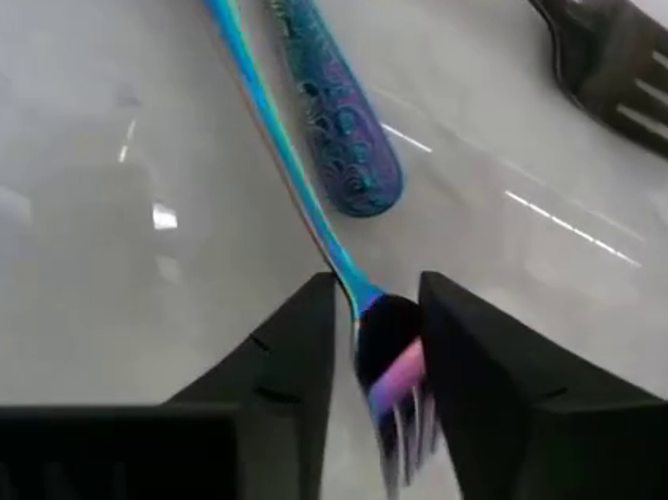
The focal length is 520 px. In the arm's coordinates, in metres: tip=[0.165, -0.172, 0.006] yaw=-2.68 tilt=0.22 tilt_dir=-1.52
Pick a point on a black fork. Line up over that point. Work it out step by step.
Black fork: pixel (659, 65)
Going straight down, the gripper lands at: (389, 303)
Offset right in the image ≈ 0.073 m
Offset up in the image ≈ 0.053 m
Image right, in the arm's axes = (cos(yaw), sin(yaw)) = (cos(-2.68), sin(-2.68)) = (-0.895, -0.445)
Image up, in the arm's axes = (-sin(yaw), cos(yaw)) = (0.445, -0.895)
Move = offset right × image right + offset up × image up = 0.073 × (-0.895, -0.445) + 0.053 × (0.445, -0.895) = (-0.042, -0.080) m
New position = tip + move = (0.165, -0.172) + (-0.042, -0.080) = (0.123, -0.252) m
Length of the move = √((-0.042)² + (-0.080)²) = 0.090 m
Already lined up (within 0.02 m)? 0.090 ≥ 0.02, so no
